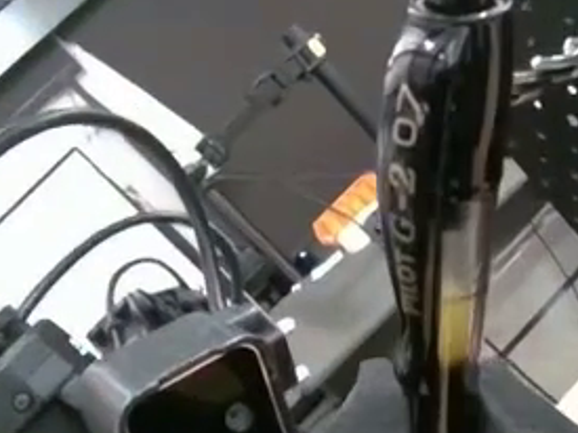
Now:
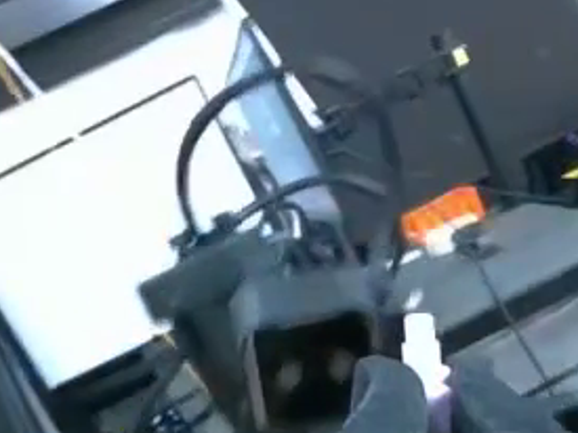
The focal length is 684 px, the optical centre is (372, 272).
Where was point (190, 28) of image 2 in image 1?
[61, 99]
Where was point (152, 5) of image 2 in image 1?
[12, 90]
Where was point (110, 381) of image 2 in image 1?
out of view
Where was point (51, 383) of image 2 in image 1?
out of view
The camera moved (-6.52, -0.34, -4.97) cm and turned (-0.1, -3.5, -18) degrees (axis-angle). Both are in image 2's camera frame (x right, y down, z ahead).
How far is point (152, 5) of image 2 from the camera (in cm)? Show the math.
In image 1: (12, 90)
Lens distortion: small
Without the rotation = (12, 90) rotated by (0.1, 3.5, 18) degrees = (134, 0)
Shift in x = 134 - 152 = -18 px
Pixels from centre = 134 - 372 = -238 px
Depth = (focal length · move right - pixels from centre · move ahead) / shift = (684 · (-6.52) - (-238) · (-4.97)) / (-18) = (-4459.68 - 1182.86) / (-18) = -5642.54 / (-18) = 313.5 cm
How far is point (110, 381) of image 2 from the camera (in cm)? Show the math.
In image 1: out of view, so can't triangulate
Estimated depth ≈ 306.2 cm
